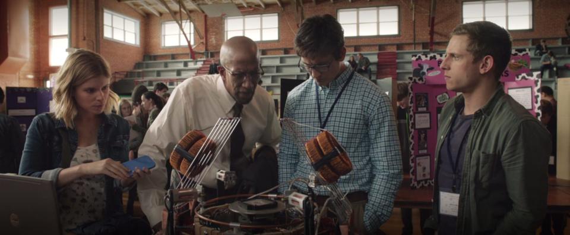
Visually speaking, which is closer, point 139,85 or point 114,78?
point 139,85

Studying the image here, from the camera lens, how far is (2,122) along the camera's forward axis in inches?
120

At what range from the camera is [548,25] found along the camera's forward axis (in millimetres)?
12852

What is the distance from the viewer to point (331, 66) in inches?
58.9

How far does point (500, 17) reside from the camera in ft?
43.1

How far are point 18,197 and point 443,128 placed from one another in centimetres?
148

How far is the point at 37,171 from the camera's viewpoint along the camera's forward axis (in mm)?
1512

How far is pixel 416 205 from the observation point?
6.63 ft

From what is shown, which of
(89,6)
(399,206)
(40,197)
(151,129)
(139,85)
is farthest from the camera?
(89,6)

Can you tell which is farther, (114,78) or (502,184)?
(114,78)

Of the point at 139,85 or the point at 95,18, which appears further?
the point at 95,18

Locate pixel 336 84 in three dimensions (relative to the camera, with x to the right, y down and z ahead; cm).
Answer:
(20, -13, 157)

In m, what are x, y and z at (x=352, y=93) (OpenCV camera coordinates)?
(0.26, -0.09, 1.53)

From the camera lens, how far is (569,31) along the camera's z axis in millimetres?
11984

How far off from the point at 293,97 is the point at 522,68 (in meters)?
1.56

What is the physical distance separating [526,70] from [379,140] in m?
1.48

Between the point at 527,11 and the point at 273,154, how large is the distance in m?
14.3

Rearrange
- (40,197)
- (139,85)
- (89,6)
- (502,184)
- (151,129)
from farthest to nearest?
(89,6) → (139,85) → (151,129) → (502,184) → (40,197)

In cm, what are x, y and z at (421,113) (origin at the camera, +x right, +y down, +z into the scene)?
(80, -2, 237)

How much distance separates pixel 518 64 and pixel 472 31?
1.18 m

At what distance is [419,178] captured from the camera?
7.64ft

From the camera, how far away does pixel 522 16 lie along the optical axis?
1309 cm

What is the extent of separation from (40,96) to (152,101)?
3.92 ft
